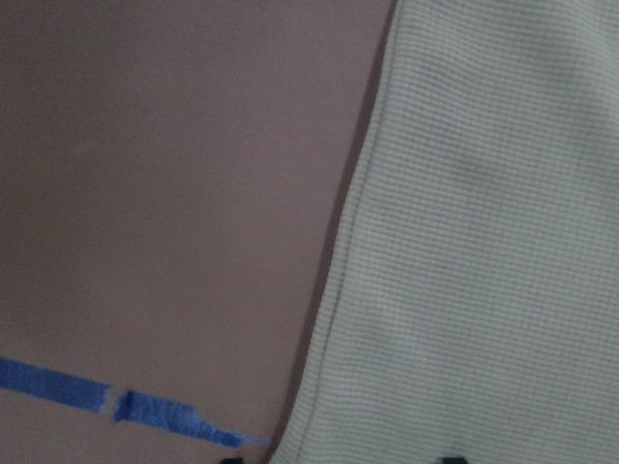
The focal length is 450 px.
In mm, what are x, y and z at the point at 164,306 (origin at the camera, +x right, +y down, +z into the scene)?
(-47, 23, 144)

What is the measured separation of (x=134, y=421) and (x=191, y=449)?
0.067 feet

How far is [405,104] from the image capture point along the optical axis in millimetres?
141

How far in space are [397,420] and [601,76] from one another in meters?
0.127

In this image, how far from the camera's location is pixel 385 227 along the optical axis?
0.143 m

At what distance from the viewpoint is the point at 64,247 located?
0.472 feet

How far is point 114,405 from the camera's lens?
0.146 metres

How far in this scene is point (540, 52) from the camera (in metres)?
0.140

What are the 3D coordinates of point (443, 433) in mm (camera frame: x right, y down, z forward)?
(43, 64, 145)

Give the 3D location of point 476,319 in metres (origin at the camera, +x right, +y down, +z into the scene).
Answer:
(0.053, 0.027, 0.144)

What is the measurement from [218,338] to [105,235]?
4.9 cm

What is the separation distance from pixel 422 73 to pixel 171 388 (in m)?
0.128

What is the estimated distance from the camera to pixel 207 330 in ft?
0.475

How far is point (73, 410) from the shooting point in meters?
0.146

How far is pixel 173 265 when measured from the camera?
0.144 metres

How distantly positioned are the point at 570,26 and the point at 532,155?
0.042 metres

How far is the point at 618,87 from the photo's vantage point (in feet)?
0.462
